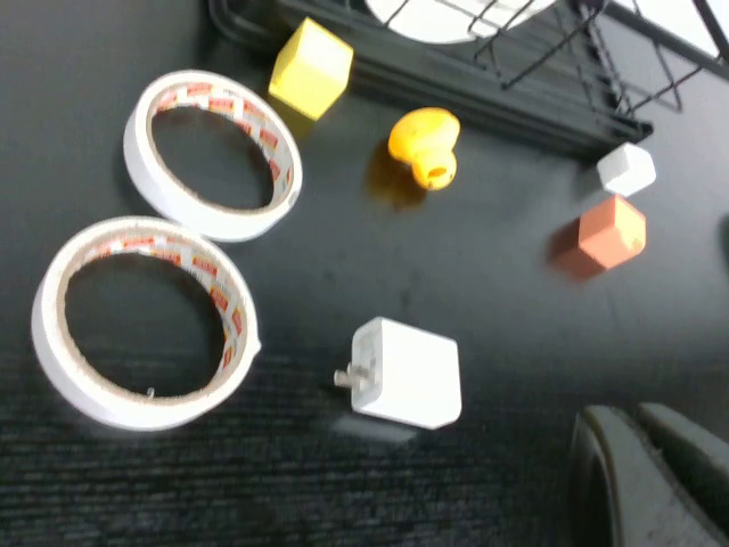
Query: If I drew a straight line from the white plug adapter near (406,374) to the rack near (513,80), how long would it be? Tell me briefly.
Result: Around 31.0 cm.
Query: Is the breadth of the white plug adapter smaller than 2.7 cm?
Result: No
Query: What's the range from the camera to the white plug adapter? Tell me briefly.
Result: The depth is 35.7 cm.
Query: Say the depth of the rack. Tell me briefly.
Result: About 56.0 cm.
